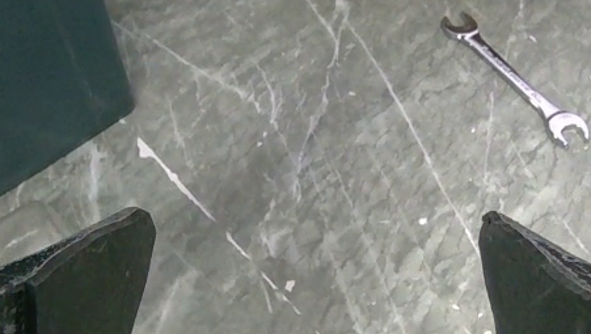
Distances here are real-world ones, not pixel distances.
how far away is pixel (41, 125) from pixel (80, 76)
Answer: 0.046 m
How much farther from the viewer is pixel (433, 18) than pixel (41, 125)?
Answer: 0.120 m
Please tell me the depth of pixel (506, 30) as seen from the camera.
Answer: 0.526 m
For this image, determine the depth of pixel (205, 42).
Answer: 0.522 m
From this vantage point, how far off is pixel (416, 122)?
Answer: 0.474 m
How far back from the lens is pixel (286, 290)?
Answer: 0.405 m
